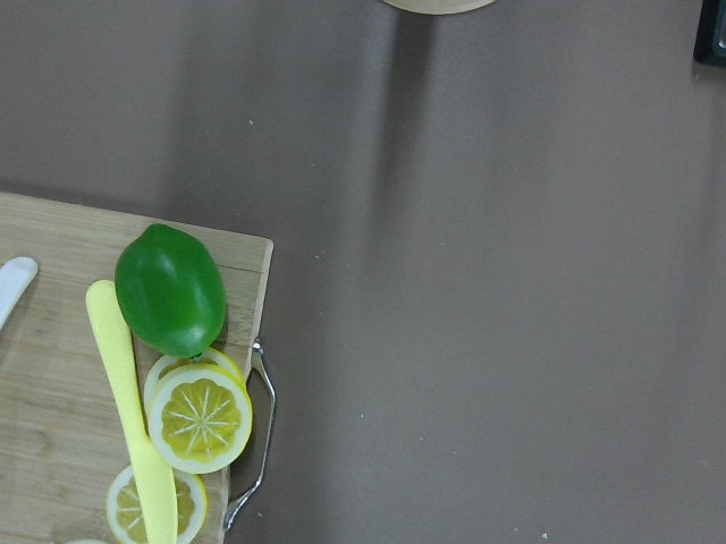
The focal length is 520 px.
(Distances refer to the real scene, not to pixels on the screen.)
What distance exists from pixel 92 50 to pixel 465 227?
0.254m

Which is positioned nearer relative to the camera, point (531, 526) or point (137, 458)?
point (137, 458)

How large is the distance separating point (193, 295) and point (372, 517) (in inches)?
7.04

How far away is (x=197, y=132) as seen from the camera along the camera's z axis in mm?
322

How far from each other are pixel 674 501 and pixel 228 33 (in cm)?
40.0

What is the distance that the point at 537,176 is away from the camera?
1.055 feet

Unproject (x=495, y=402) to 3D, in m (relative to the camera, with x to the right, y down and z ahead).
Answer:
(0.081, 0.082, 0.325)

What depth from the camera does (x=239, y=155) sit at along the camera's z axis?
0.322 metres

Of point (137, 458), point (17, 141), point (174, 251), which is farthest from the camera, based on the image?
point (17, 141)

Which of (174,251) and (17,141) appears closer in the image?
(174,251)

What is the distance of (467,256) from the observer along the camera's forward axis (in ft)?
1.059

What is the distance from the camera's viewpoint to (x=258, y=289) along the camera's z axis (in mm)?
308

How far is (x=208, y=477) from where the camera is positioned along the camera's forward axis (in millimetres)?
311

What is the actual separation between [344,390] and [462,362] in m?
0.075

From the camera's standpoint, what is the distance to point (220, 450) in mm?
294

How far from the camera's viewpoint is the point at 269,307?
0.324m

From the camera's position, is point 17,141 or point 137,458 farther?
point 17,141

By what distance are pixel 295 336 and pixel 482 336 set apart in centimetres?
11.6

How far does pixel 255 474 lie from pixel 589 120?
300 millimetres

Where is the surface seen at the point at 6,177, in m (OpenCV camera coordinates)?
(-0.221, -0.057, 0.323)

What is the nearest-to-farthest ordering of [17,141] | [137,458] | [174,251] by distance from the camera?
[174,251], [137,458], [17,141]

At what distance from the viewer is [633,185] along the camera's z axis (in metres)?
0.322

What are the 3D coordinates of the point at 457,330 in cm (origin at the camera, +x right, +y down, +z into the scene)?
(5.8, 3.7, 32.4)
